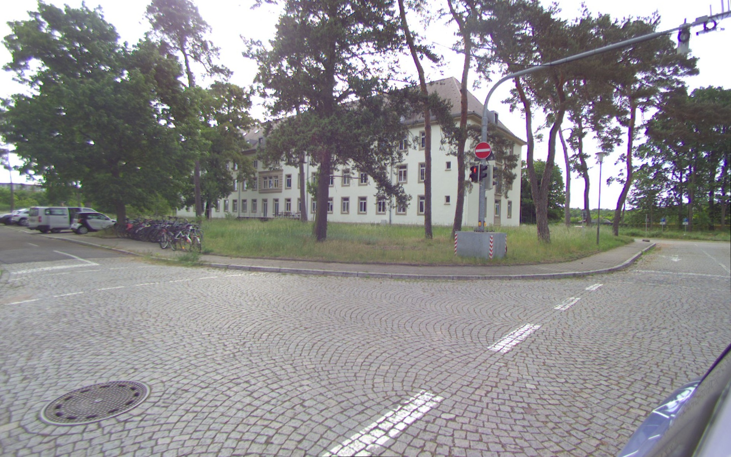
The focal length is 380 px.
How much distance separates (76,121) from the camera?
799 inches

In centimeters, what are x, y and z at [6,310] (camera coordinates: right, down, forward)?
(-571, 133, 610)

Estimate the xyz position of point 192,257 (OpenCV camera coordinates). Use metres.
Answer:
(-5.41, 1.03, 12.15)

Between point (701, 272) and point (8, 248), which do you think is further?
point (8, 248)

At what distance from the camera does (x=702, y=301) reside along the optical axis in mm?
7363

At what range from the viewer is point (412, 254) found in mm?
13186

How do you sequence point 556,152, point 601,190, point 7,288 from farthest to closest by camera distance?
point 601,190
point 556,152
point 7,288

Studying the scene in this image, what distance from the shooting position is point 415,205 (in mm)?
42447

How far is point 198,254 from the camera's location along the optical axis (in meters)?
14.3

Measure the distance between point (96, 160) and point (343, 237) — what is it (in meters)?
15.3

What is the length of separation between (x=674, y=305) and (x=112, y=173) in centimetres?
2668

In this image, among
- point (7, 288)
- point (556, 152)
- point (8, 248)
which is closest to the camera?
point (7, 288)

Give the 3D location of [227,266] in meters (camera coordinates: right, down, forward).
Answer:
(-4.00, 1.24, 11.36)

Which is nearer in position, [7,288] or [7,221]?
[7,288]

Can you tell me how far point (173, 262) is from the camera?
11.9 meters

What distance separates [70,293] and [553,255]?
15.4 meters

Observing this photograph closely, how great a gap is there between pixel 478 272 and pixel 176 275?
8146mm

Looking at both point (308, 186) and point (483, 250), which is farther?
point (308, 186)

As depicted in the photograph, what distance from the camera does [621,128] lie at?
39.5 meters

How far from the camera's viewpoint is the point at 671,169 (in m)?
79.2

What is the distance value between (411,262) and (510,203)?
40.4 meters

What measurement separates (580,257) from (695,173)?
79.5m

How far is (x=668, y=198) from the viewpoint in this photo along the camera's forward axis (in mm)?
76874
